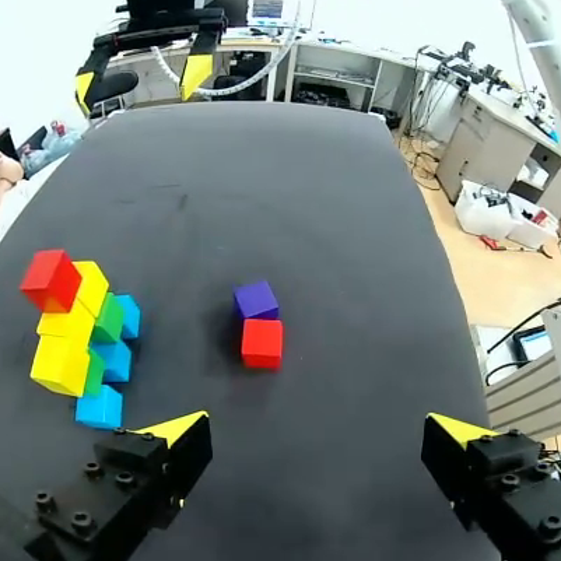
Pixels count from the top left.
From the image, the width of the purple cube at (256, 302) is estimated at 3 cm.
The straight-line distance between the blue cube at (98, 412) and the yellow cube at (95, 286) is 9 cm.
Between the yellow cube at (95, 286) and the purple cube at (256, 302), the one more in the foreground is the yellow cube.
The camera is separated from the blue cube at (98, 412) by 17 cm.
